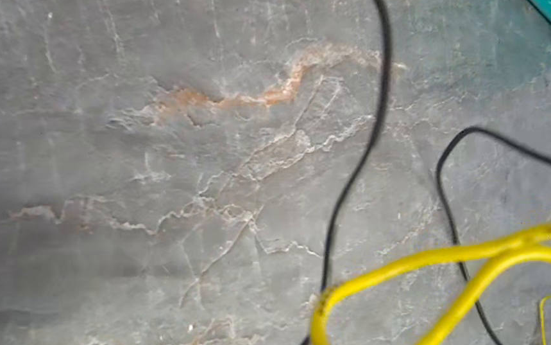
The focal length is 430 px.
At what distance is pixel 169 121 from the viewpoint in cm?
15.6

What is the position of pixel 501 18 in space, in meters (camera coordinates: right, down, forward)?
(0.169, -0.112, 0.383)

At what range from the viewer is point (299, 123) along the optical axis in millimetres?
207

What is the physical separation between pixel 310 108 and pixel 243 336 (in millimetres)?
102

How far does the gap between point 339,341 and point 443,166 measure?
139mm

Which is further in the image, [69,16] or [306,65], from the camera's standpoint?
[306,65]

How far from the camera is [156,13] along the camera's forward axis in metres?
0.15

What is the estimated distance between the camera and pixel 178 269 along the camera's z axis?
0.16 m

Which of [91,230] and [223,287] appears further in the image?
[223,287]

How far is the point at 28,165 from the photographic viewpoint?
0.387ft

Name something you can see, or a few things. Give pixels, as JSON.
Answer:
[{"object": "yellow cable", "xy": [430, 258]}]

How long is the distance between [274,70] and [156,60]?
2.37 inches

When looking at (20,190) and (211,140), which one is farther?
(211,140)

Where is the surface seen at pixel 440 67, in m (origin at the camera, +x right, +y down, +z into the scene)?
(0.102, -0.063, 0.310)

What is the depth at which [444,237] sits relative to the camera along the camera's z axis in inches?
12.01

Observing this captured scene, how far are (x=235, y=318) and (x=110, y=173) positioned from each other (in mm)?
77

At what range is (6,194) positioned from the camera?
0.371 feet

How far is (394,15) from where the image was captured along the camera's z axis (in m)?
0.27
